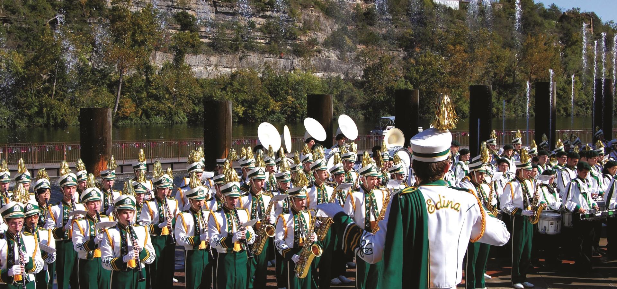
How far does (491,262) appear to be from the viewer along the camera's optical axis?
988 cm

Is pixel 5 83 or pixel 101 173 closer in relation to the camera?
pixel 101 173

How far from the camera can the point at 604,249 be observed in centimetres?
1055

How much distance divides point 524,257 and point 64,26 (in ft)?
135

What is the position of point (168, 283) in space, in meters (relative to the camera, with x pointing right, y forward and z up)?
(-1.83, 8.17, -1.81)

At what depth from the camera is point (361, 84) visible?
55625 mm

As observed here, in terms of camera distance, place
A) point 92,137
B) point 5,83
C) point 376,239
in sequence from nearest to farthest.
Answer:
point 376,239 → point 92,137 → point 5,83

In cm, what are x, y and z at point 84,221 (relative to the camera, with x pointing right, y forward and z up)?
(-253, 707, -87)

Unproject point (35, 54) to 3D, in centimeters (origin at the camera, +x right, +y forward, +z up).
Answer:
(-1734, 3984, 571)

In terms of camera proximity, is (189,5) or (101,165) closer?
(101,165)

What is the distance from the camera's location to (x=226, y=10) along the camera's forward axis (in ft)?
210

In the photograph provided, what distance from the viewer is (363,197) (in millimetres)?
7488

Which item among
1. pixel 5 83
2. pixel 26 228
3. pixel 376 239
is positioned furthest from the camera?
pixel 5 83

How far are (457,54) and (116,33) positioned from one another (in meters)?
27.5

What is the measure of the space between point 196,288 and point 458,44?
5124cm

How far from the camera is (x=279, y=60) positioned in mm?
58344

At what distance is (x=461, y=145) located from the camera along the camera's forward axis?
2694 cm

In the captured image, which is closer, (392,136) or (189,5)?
(392,136)

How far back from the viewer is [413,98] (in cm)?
1600

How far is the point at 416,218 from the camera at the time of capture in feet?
11.7

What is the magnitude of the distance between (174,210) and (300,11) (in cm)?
6144

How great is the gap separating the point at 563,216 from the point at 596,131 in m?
11.2

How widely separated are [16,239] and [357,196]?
3.70 m
